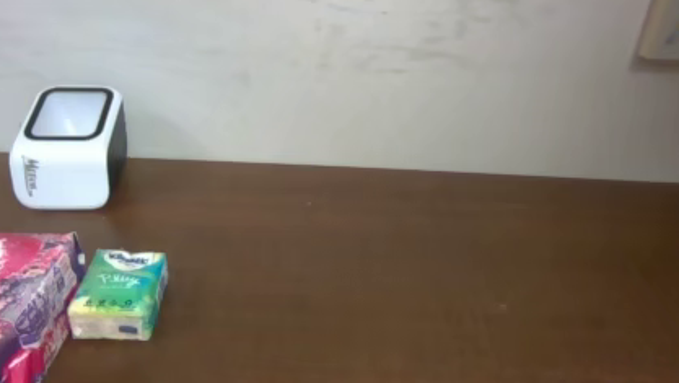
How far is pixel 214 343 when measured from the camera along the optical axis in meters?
0.347

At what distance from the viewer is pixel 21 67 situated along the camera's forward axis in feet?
1.908

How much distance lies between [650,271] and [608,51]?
25.4cm

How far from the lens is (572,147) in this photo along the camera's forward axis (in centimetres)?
64.8

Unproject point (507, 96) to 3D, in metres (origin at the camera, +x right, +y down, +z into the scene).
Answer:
(0.188, -0.105, 0.618)

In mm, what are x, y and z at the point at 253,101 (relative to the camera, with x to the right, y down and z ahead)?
(-100, -102, 609)

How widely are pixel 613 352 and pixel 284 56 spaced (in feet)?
1.386

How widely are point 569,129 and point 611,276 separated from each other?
226 mm

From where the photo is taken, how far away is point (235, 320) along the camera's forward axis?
371 millimetres

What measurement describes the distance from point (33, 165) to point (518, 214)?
1.579 feet

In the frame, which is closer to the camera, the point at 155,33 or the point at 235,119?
the point at 155,33

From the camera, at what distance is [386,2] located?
0.570 m

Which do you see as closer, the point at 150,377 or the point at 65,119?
the point at 150,377

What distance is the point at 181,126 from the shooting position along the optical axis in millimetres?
618

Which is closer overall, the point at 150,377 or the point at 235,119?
the point at 150,377

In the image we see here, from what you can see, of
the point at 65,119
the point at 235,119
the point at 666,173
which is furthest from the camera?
the point at 666,173

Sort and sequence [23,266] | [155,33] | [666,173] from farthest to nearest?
[666,173], [155,33], [23,266]

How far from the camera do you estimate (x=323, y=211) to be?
53.3 cm

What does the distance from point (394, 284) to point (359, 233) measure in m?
0.082

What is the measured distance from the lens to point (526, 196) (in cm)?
60.3

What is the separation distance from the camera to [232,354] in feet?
1.112

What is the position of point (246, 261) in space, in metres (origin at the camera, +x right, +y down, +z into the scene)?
(-0.079, 0.060, 0.441)

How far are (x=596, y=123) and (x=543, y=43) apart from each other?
0.120 metres
